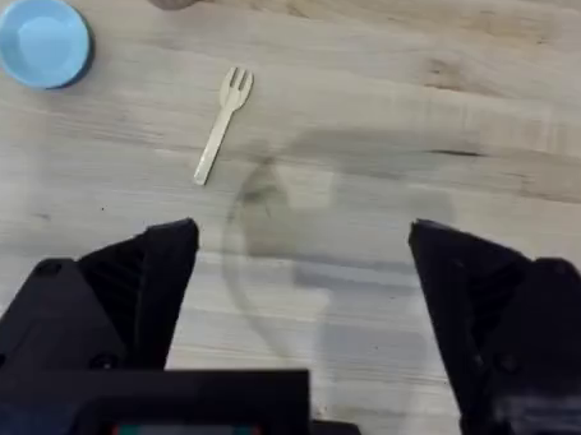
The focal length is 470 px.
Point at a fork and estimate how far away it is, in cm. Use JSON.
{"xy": [221, 133], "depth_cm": 42.7}
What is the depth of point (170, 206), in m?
0.434
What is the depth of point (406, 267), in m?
0.452
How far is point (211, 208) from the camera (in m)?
0.436
